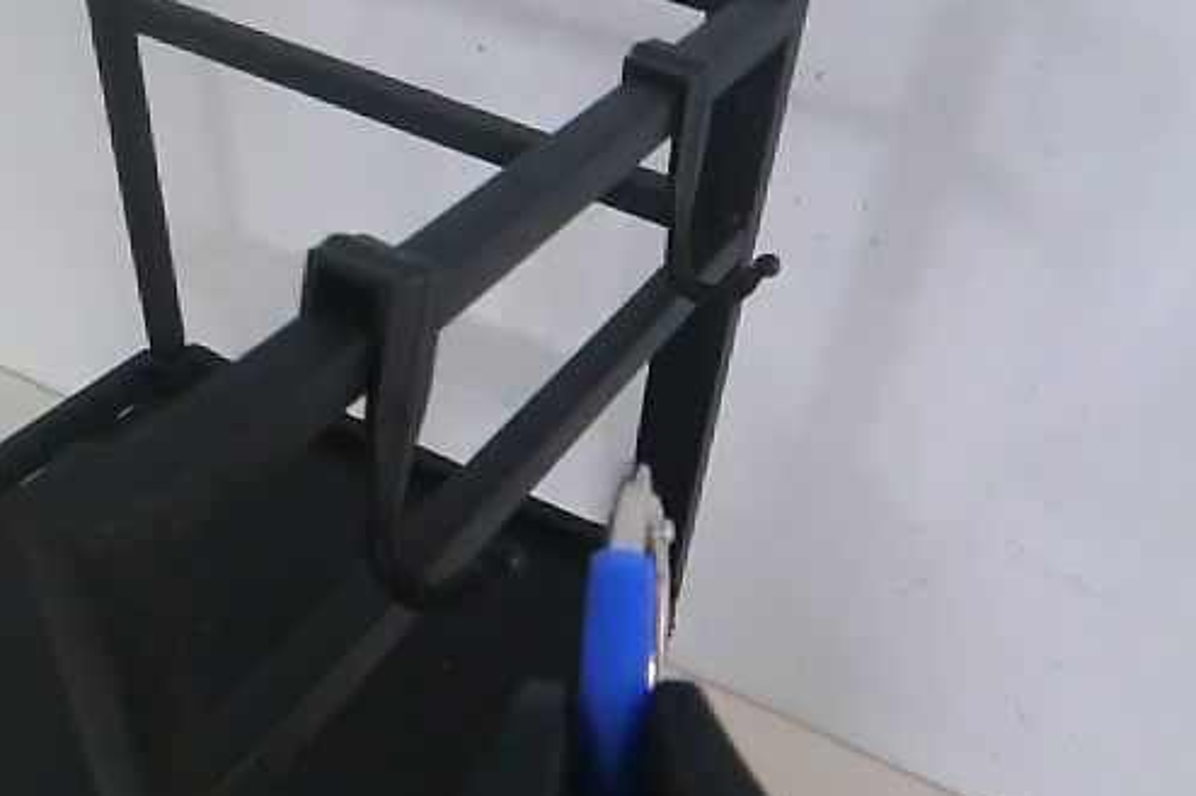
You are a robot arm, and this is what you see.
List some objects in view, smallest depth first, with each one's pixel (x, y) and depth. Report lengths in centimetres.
- black hook: [345, 274], 16.0 cm
- black hook: [667, 66], 22.9 cm

